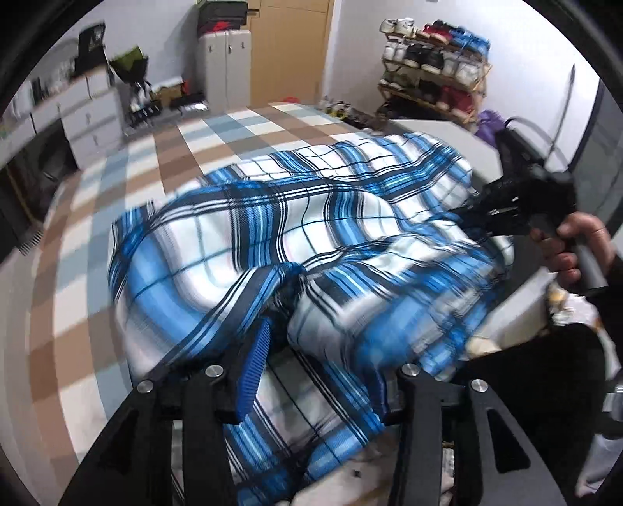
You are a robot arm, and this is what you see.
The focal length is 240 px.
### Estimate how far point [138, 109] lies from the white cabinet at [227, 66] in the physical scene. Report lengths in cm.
56.2 cm

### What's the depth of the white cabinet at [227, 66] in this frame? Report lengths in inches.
37.2 in

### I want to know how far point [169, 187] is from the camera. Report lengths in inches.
12.5 in

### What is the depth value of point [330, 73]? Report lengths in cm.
165.1 cm

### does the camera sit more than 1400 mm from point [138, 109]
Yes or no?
No

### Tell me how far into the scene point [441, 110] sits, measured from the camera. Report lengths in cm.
100.8 cm

